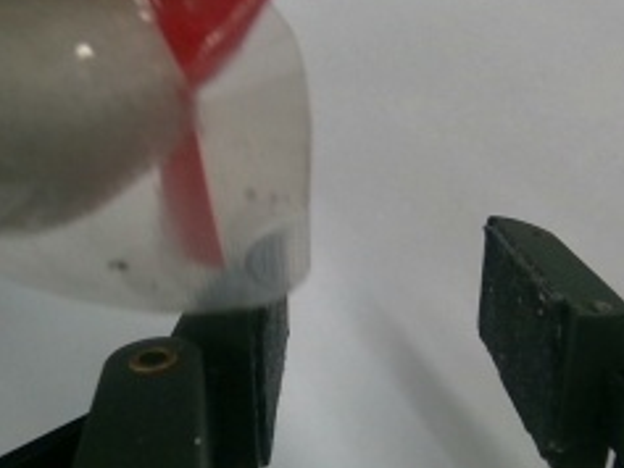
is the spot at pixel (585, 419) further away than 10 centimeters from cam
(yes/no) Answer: No.
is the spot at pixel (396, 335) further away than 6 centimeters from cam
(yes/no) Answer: Yes.
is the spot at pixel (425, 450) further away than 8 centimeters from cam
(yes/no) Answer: Yes.
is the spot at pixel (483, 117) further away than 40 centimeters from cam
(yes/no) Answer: No.
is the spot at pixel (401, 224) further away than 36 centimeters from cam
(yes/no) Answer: No.
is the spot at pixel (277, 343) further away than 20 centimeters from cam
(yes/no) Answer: No.
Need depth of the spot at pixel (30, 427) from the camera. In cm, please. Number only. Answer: 15.9
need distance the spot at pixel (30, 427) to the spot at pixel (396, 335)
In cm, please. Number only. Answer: 10.3
